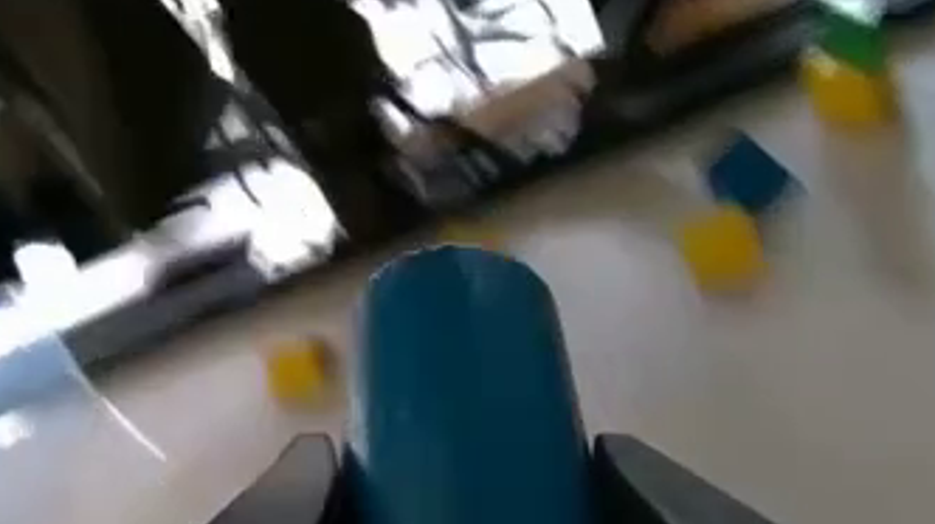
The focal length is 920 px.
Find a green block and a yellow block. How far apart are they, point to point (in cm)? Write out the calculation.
Green block: pixel (849, 7), depth: about 43.5 cm
Yellow block: pixel (719, 235), depth: about 41.1 cm
Difference across the image: about 13.4 cm
Depth difference = 43.5 - 41.1 = 2.4 cm
Total distance = sqrt(difference across the image^2 + depth difference^2) = sqrt(13.4^2 + 2.4^2) = 13.6 cm
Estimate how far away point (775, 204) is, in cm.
43.4
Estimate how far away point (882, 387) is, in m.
0.329
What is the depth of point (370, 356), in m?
0.114
